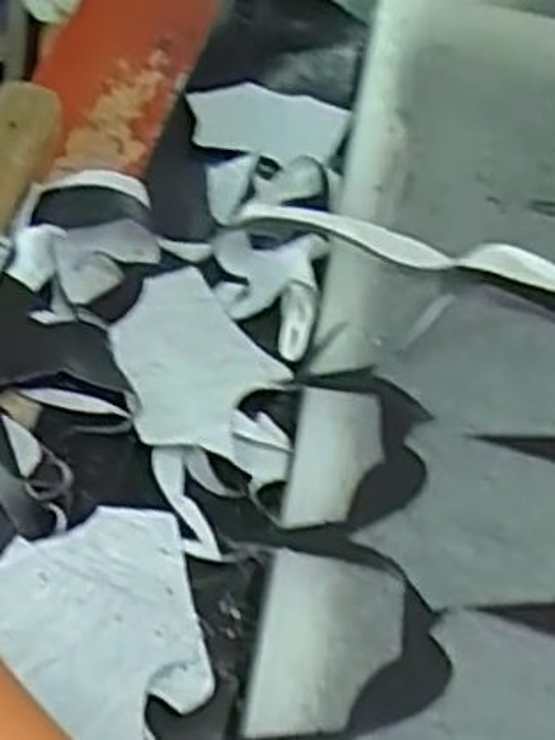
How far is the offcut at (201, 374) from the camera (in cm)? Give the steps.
Edge pixels: (112, 326), (232, 456)
Physical size ≈ 10.3 cm
Size in pixels = √((232 − 112)² + (456 − 326)²) = 177 px
Focal length ≈ 1040 px
Depth = focal length × physical size / size in pixels = 1040 × 10.3 / 177 = 60.5 cm
